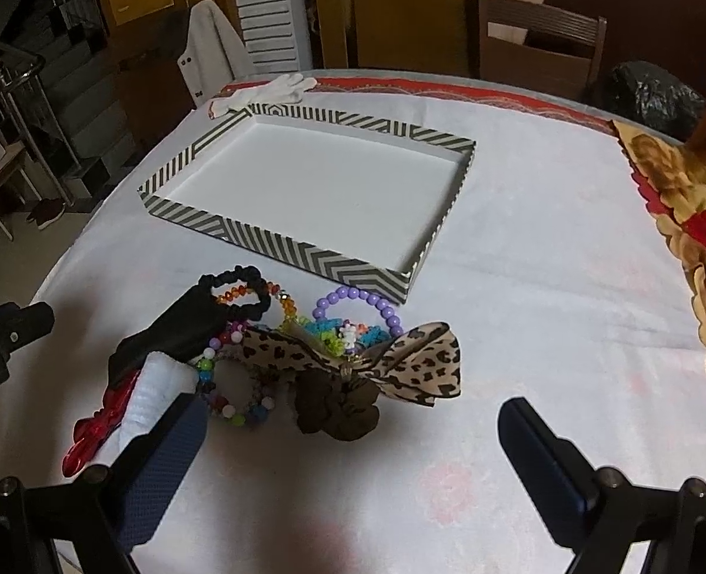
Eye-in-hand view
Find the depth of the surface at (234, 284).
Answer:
I'd estimate 31.6 cm.
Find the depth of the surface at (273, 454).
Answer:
I'd estimate 22.6 cm.
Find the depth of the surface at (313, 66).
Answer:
I'd estimate 118.0 cm.
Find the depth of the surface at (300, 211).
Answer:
I'd estimate 36.4 cm.
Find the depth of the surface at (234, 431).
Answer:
I'd estimate 23.6 cm.
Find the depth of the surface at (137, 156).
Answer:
I'd estimate 199.5 cm.
